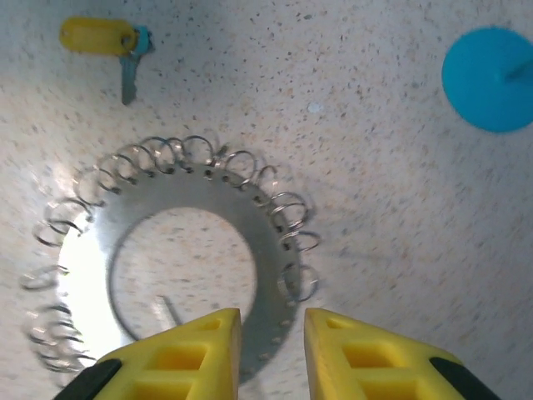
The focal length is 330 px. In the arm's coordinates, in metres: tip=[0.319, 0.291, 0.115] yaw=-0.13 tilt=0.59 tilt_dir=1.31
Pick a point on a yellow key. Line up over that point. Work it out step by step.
Yellow key: pixel (84, 35)
Going straight down, the gripper lands at: (256, 283)
Gap right in the image ≈ -0.108 m
Gap up in the image ≈ 0.155 m
Image right, in the arm's axes = (cos(yaw), sin(yaw)) = (cos(-0.13), sin(-0.13)) = (0.992, -0.130)
Image up, in the arm's axes = (-sin(yaw), cos(yaw)) = (0.130, 0.992)
Move = gap right × image right + gap up × image up = -0.108 × (0.992, -0.130) + 0.155 × (0.130, 0.992) = (-0.087, 0.168) m
Target = tip + move = (0.319, 0.291) + (-0.087, 0.168) = (0.232, 0.459) m
Distance to move = √((-0.087)² + 0.168²) = 0.189 m
Lined up to begin with (within 0.02 m)? 0.189 ≥ 0.02, so no
